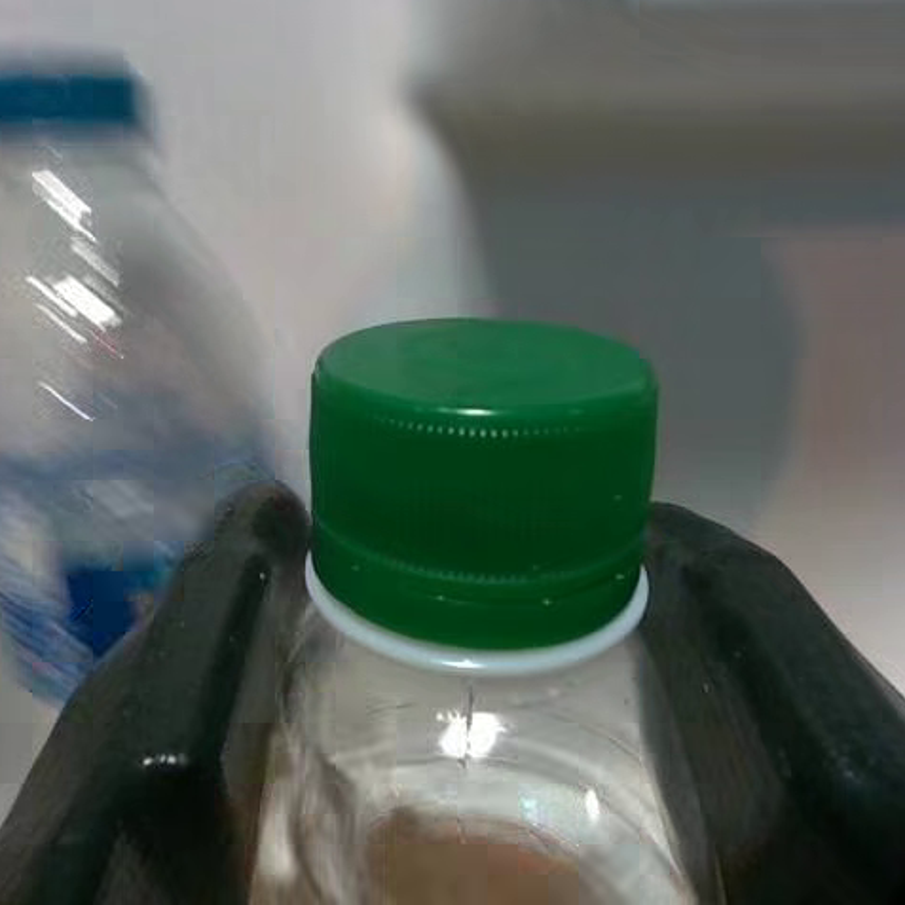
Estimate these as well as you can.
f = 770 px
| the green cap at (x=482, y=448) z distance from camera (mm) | 59 |
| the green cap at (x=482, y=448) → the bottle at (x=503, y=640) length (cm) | 1.9 |
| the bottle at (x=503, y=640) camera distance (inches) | 2.6 |
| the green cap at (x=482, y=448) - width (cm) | 3.0 |
